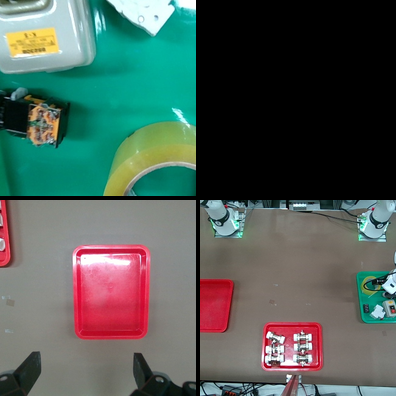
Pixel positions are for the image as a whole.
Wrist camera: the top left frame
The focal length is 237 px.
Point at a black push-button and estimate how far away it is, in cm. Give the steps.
Pixel: (16, 115)
Edge pixels: (14, 135), (26, 94)
Apparent size = sqrt((26 - 14)^2 + (135 - 94)^2) = 43 px
True size: about 3.4 cm
Depth = focal length * true size / apparent size = 237 * 3.4 / 43 = 18.7 cm
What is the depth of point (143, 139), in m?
0.186
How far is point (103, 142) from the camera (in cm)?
21.5
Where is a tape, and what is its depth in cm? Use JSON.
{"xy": [171, 146], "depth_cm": 16.7}
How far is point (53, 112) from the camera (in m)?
0.180
